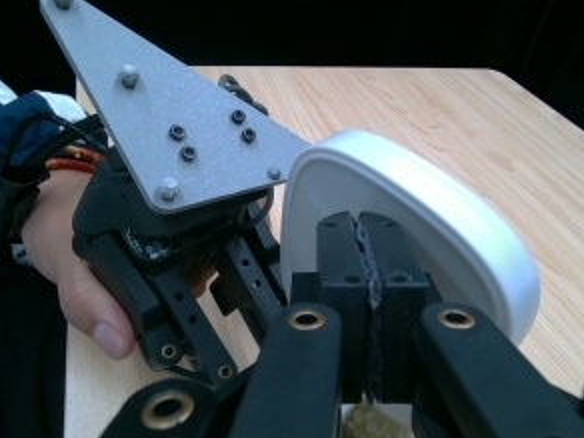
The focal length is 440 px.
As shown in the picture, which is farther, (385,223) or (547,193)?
(547,193)

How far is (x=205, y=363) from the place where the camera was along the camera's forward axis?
0.163 metres

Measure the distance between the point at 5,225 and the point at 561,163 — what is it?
52.5cm

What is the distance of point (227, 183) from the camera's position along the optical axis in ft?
0.491

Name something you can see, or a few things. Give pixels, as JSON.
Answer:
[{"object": "hinged white lid", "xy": [437, 227]}]

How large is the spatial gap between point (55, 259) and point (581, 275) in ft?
1.233

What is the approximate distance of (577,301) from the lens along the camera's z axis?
32.3 centimetres

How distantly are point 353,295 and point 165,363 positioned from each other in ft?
0.356

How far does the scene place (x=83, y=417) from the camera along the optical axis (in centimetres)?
22.2

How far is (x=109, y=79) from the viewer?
135mm

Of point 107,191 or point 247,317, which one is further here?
point 247,317

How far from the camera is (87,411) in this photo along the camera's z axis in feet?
0.737

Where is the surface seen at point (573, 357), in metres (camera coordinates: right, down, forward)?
(0.193, 0.095, 0.284)

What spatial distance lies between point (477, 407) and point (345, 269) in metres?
0.037

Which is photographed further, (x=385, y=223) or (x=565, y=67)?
(x=565, y=67)

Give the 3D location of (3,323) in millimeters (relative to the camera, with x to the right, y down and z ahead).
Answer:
(-199, 72, 312)

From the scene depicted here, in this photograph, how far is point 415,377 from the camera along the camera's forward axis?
0.076 meters

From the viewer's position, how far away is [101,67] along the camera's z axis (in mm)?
134
